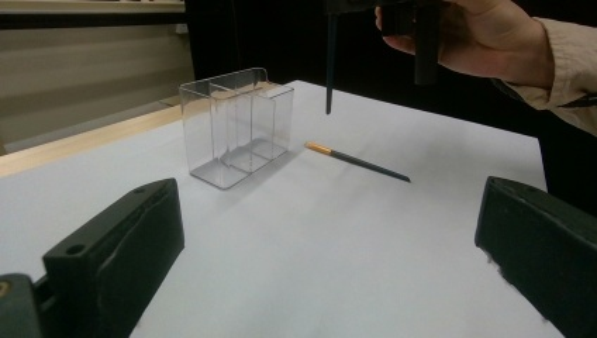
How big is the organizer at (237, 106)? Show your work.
Actual size ≈ 12.4 cm
Edge pixels: (233, 72), (246, 177)
Size in pixels = √((246 − 233)² + (177 − 72)²) = 106 px
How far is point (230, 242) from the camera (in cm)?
25.8
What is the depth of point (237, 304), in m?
0.21
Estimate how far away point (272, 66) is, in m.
1.39
